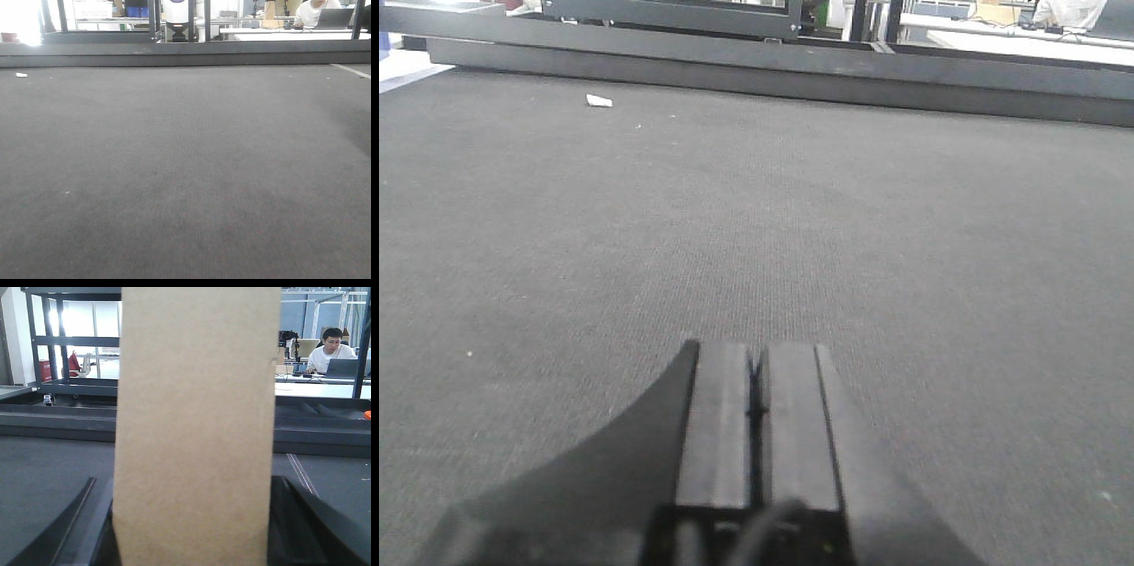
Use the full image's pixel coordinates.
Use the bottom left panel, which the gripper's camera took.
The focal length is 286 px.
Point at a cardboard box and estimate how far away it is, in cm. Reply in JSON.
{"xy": [194, 433], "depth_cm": 9.1}
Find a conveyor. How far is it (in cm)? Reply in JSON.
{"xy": [46, 462], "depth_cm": 85.2}
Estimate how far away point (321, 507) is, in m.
0.08
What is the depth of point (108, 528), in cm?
8.7
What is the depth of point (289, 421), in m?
1.04
